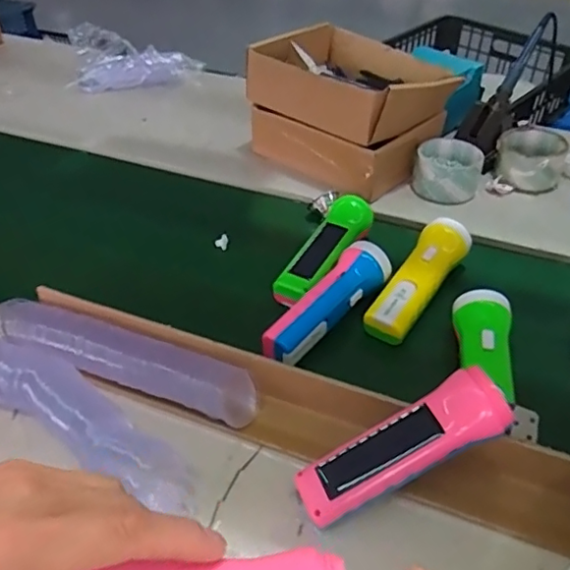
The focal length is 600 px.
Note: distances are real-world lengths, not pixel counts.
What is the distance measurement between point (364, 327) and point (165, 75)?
0.670m

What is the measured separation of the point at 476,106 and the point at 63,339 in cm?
64.5

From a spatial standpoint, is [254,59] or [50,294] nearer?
[50,294]

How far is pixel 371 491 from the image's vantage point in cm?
41.8

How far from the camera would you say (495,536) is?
43.1 cm

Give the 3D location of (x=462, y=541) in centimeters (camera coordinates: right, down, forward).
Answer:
(12.8, 18.5, 43.1)

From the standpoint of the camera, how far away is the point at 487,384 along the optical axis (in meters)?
0.420

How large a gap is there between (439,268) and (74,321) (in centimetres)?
36.1

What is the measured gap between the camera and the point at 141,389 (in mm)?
514

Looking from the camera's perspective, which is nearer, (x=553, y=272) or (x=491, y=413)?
(x=491, y=413)

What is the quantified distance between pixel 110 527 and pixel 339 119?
1.983 feet

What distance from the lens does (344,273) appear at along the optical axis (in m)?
0.597

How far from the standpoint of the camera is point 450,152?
0.797 meters

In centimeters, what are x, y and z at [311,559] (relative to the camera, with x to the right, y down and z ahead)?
(1.0, 10.6, 23.0)

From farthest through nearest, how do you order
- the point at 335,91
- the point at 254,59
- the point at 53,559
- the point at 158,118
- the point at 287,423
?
1. the point at 158,118
2. the point at 254,59
3. the point at 335,91
4. the point at 287,423
5. the point at 53,559

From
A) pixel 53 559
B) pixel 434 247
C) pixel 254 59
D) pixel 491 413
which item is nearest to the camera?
pixel 53 559

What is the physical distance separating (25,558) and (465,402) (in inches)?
12.21

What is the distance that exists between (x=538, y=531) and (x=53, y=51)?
113.3cm

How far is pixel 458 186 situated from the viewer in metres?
0.751

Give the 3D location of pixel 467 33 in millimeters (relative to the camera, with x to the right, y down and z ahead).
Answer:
(508, -700, 1663)

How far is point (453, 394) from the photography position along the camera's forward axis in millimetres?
425

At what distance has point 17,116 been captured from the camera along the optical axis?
96.0 centimetres

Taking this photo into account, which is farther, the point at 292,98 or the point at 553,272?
the point at 292,98
